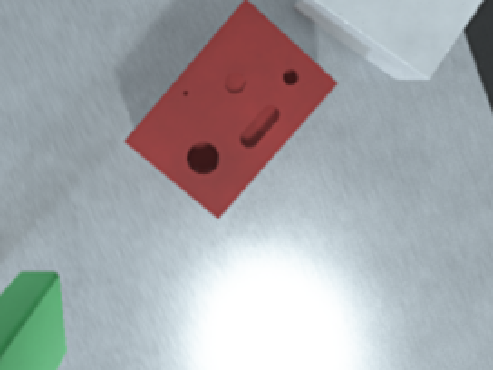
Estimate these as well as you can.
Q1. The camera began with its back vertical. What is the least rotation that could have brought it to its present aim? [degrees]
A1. About 77°.

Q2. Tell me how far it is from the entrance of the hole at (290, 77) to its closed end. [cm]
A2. About 1 centimetre.

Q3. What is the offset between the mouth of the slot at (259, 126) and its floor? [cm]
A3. About 1 centimetre.

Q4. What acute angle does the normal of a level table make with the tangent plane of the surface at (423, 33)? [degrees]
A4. About 90°.

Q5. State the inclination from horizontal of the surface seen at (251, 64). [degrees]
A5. About 1°.

